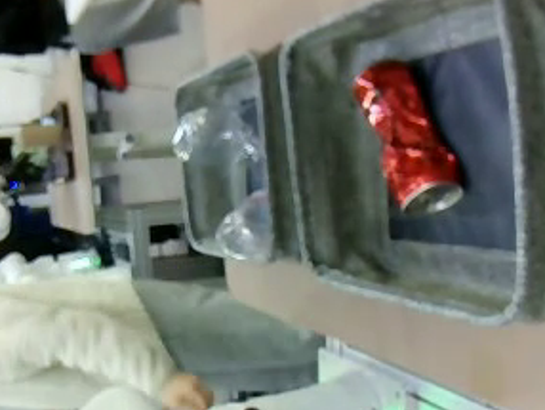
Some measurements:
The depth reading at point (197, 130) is 37.4 inches.
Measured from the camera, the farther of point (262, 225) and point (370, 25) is point (262, 225).
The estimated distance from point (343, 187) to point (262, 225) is 4.0 inches.
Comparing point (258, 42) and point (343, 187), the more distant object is point (258, 42).
